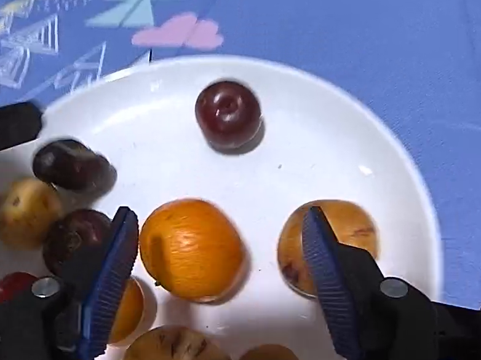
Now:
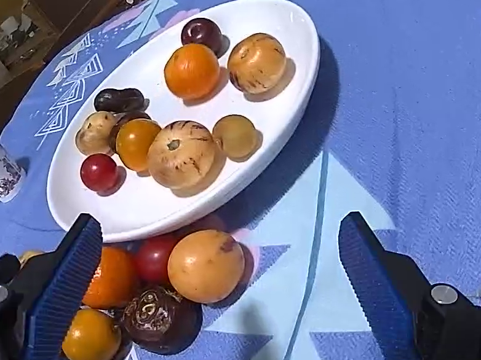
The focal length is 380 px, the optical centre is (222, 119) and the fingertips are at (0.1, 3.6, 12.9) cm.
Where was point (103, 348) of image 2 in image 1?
out of view
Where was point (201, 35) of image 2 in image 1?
[233, 117]
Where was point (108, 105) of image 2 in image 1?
[54, 170]
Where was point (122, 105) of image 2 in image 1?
[74, 179]
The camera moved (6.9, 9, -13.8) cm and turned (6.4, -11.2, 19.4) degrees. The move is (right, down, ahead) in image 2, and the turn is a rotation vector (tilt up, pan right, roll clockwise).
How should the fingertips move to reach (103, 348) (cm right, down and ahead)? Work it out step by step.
In image 1: out of view, so can't triangulate
Estimated depth ≈ 17.9 cm
Right of the camera ≈ -6.8 cm
Down from the camera ≈ 13.0 cm
From the fingertips = (right, down, depth) - fingertips = (-6.8, 13.0, 17.9) - (0.1, 3.6, 12.9) = (-6.9, 9.4, 5.0) cm
Between the fingers? no
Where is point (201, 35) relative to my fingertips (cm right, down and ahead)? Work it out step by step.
In image 1: (233, 117)
Lens distortion: small
With the camera's turn undone = (233, 117) rotated by (-6.4, 11.2, -19.4) degrees = (314, 143)
Disparity in x = 314 - 201 = 113 px
Pixels from centre = 314 - 222 = 92 px
Depth = (focal length × move right - pixels from centre × move ahead) / disparity = (380 × 6.9 - 92 × (-13.8)) / 113 = (2622 - (-1269.6)) / 113 = 3891.6 / 113 = 34.4 cm
Right of the camera = (x - centre x) × depth / focal length = (201 - 222) × 34.4 / 380 = -1.9 cm
Down from the camera = (y - centre y) × depth / focal length = (35 - 119) × 34.4 / 380 = -7.6 cm
From the fingertips = (right, down, depth) - fingertips = (-1.9, -7.6, 34.4) - (0.1, 3.6, 12.9) = (-2.0, -11.2, 21.5) cm
Between the fingers? no
